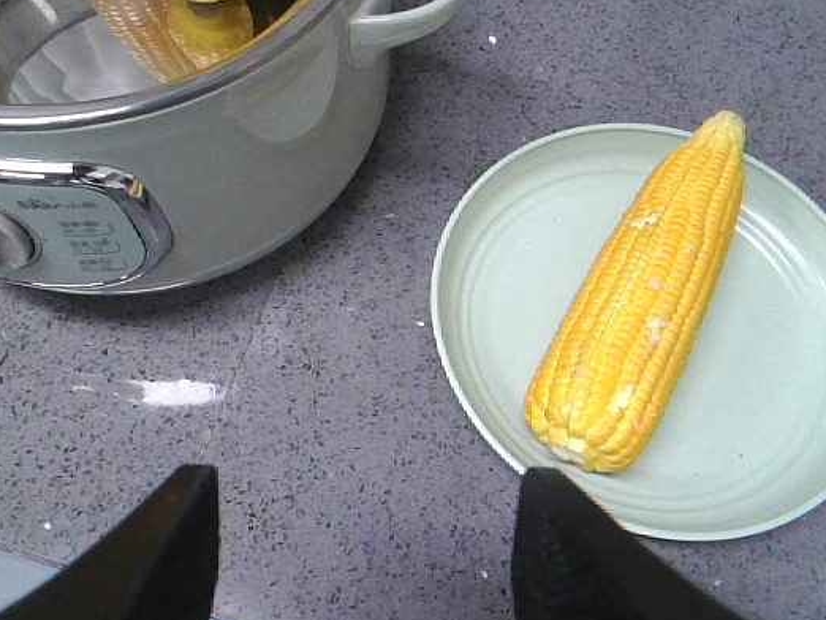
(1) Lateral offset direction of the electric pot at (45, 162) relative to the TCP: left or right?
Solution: Going by the photo, left.
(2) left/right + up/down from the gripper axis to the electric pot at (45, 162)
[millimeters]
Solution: It's 107 millimeters to the left and 29 millimeters up.
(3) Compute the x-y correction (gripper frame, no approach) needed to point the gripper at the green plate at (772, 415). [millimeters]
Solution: Aligning the claw with the green plate at (772, 415) in the gripper frame takes 176 millimeters to the right and 89 millimeters down.
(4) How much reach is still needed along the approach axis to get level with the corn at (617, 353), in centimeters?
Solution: 18.5 centimeters from the fingertips.
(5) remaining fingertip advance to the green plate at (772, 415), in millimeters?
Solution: Something like 205 millimeters.
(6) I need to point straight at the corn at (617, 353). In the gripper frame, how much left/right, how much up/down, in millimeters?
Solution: To line the gripper up with the corn at (617, 353) in its own frame, it should move 98 millimeters to the right and 51 millimeters down.
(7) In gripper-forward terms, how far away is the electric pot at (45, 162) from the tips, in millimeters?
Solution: About 161 millimeters.
